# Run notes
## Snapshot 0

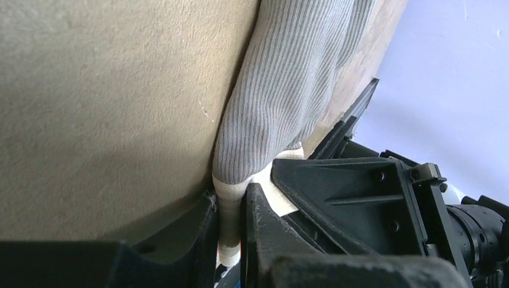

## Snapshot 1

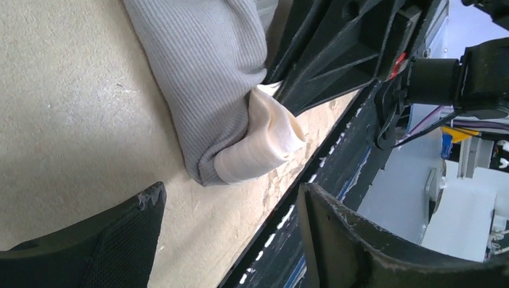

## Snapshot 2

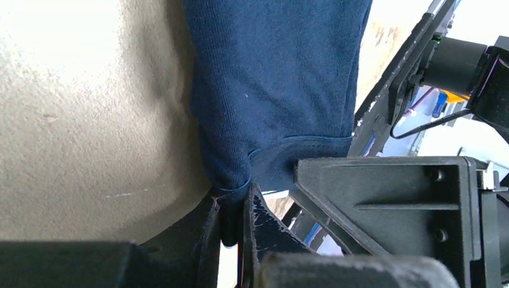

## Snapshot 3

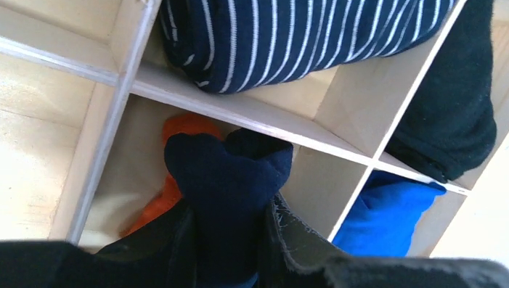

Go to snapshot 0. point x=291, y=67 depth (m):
0.121
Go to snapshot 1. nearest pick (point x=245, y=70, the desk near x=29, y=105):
desk near x=29, y=105
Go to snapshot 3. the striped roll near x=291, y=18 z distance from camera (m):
0.092
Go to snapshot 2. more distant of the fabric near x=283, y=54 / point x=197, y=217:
fabric near x=283, y=54
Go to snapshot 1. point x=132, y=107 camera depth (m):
0.140
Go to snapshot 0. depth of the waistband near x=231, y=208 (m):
0.138
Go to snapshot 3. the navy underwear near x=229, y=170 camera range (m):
0.113
